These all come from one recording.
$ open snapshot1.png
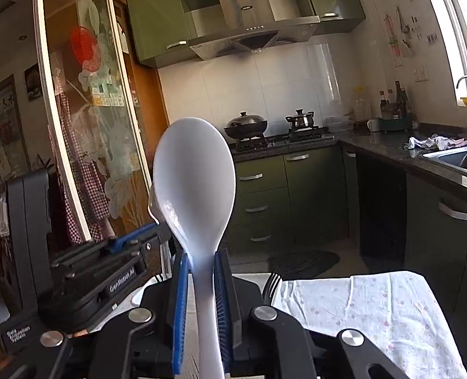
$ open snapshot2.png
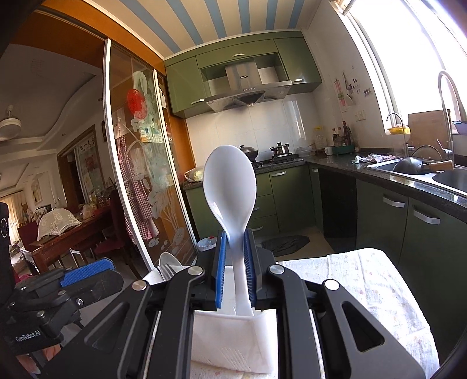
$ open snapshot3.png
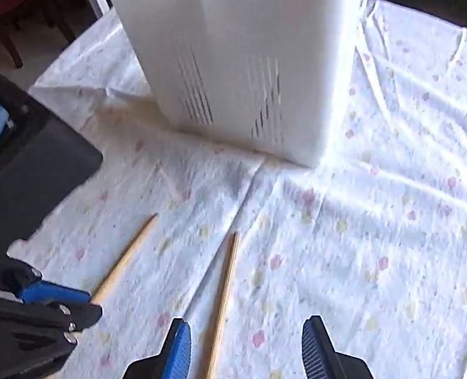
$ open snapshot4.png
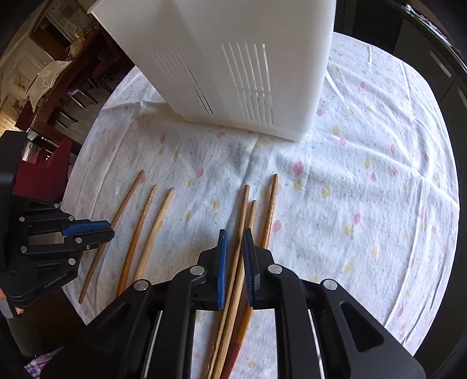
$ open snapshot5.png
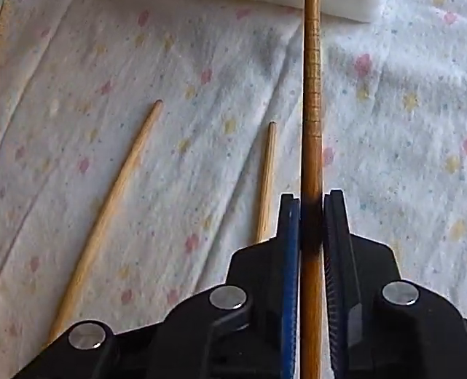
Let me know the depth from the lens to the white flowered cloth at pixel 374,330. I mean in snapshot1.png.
33.5 centimetres

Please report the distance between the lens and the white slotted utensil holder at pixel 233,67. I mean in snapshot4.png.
8.5 centimetres

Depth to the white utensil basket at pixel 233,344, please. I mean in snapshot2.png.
12.1 centimetres

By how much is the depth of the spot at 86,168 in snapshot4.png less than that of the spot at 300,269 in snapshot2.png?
13.7 centimetres

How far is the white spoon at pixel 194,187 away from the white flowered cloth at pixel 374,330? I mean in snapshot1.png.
36.9 centimetres

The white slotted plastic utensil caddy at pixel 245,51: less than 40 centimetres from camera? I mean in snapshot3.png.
yes

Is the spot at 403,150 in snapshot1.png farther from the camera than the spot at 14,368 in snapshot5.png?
yes

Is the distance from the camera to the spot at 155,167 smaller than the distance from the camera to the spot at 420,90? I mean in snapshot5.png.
no

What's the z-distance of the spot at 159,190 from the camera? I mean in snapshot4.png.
16.7 centimetres

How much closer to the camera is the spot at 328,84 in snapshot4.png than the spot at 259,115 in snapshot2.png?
194.5 centimetres

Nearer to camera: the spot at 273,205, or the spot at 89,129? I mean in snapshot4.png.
the spot at 273,205

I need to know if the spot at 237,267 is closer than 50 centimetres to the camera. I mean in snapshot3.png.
yes

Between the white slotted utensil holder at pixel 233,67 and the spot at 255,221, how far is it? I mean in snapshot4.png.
10.9 centimetres

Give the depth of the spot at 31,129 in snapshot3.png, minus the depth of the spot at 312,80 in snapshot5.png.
-2.9 centimetres

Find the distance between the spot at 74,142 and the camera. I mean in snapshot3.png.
10.5 centimetres

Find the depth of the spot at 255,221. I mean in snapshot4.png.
13.8 centimetres

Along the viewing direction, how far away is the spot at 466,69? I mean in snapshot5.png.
19.1 centimetres

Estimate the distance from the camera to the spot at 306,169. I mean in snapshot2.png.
164.4 centimetres

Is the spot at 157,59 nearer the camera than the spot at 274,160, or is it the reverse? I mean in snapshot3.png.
the spot at 157,59

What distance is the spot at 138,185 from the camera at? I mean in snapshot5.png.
24.2 centimetres

